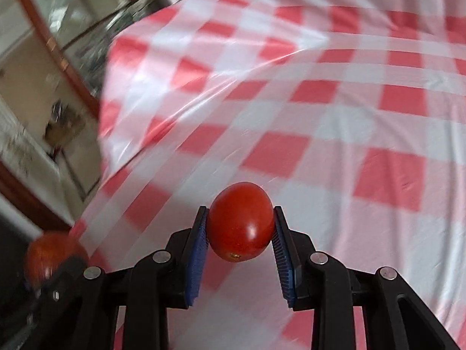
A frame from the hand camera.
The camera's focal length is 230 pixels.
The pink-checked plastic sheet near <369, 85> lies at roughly 24.4 centimetres from the camera.
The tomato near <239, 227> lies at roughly 9.7 centimetres from the camera.
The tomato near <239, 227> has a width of 3.1 centimetres.
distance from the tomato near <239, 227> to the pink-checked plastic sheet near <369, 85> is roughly 24.7 centimetres
